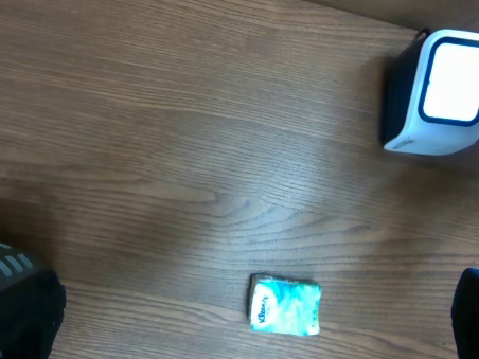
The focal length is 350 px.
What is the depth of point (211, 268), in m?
0.38
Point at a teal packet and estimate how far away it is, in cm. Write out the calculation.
Pixel: (283, 299)
Edges: (249, 302), (318, 308)
Apparent size = sqrt((318 - 249)^2 + (308 - 302)^2) = 69 px
Real size ≈ 7.4 cm
Depth = focal length * real size / apparent size = 350 * 7.4 / 69 = 37.5 cm
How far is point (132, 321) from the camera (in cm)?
36.9
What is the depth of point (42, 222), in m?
0.37
